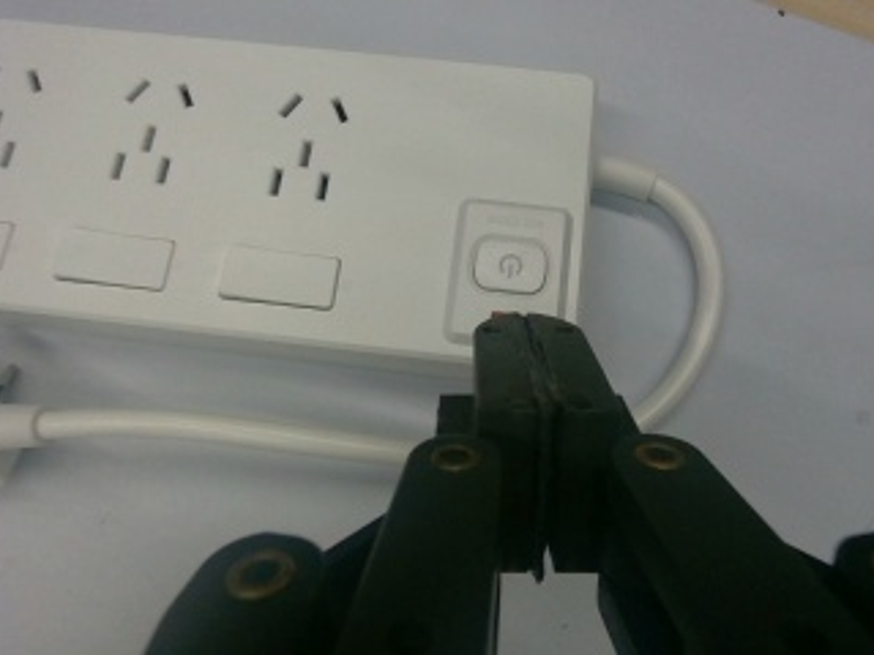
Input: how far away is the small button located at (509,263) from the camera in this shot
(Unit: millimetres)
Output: 149
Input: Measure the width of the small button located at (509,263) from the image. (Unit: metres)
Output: 0.018
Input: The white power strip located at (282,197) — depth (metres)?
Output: 0.157
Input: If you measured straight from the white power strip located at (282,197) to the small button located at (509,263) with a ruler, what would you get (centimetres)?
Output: 6.3
